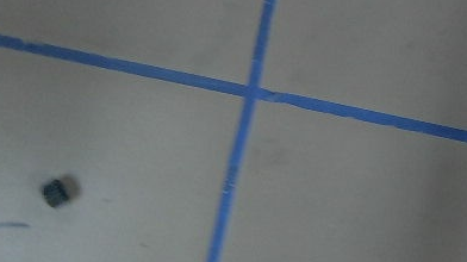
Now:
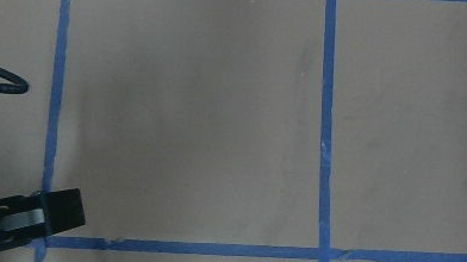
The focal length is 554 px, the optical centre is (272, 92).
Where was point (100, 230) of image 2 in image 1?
[18, 30]
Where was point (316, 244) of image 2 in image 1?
[244, 81]
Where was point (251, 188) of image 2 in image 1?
[187, 13]
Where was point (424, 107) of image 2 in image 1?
out of view
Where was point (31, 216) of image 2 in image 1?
moved
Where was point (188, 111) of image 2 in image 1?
out of view
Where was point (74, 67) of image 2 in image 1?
out of view
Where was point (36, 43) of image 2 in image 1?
out of view
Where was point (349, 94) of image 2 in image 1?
out of view
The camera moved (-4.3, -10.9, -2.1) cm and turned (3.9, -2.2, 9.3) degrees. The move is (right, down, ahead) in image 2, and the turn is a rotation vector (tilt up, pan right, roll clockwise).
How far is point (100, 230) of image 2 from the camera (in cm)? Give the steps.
In image 1: (18, 30)
Lens distortion: small
Without the rotation = (18, 30) rotated by (-3.9, 2.2, -9.3) degrees = (40, 108)
Disparity in y = 108 − 230 = -122 px
Pixels from centre = 108 − 92 = 16 px
Depth = (focal length × move down − pixels from centre × move ahead) / disparity = (554 × (-10.9) − 16 × (-2.1)) / (-122) = (-6038.6 − (-33.6)) / (-122) = -6005 / (-122) = 49.2 cm
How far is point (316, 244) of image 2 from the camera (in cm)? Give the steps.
In image 1: (244, 81)
Lens distortion: small
Without the rotation = (244, 81) rotated by (-3.9, 2.2, -9.3) degrees = (267, 122)
Disparity in y = 122 − 244 = -122 px
Pixels from centre = 122 − 92 = 30 px
Depth = (focal length × move down − pixels from centre × move ahead) / disparity = (554 × (-10.9) − 30 × (-2.1)) / (-122) = (-6038.6 − (-63)) / (-122) = -5975.6 / (-122) = 49.0 cm
